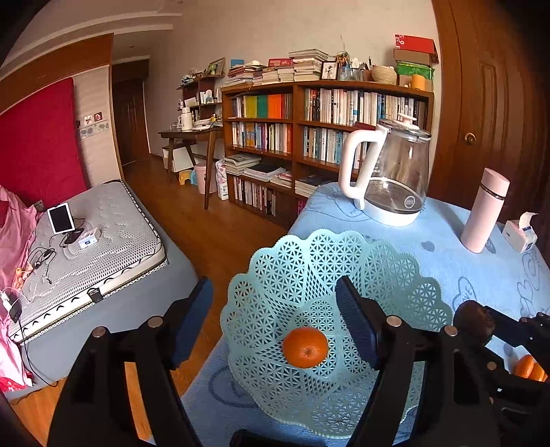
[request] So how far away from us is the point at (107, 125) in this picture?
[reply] 227 centimetres.
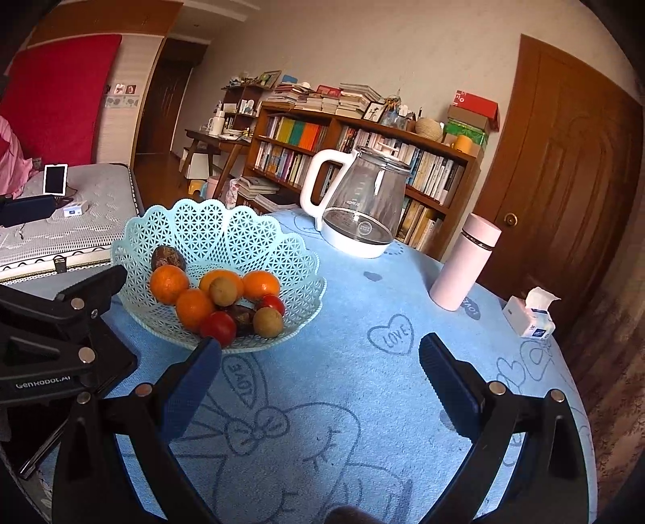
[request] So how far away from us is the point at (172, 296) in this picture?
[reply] 19 centimetres.
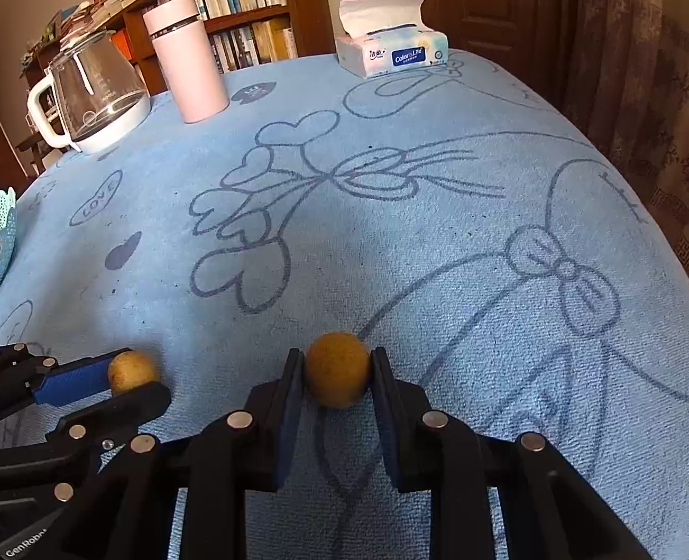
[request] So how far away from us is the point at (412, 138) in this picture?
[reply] 23 centimetres.
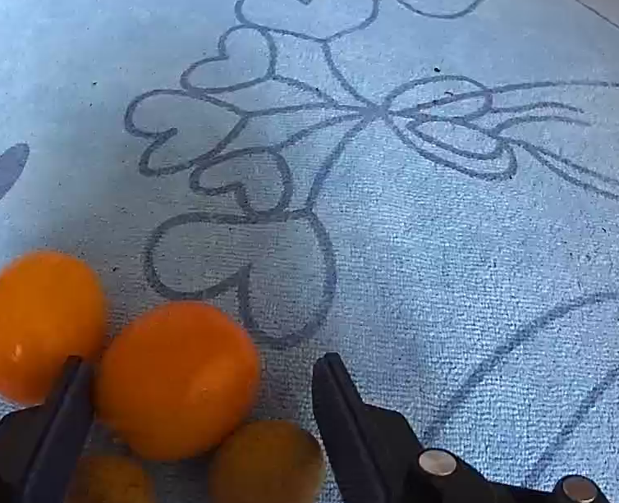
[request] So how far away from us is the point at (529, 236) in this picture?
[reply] 17 centimetres.
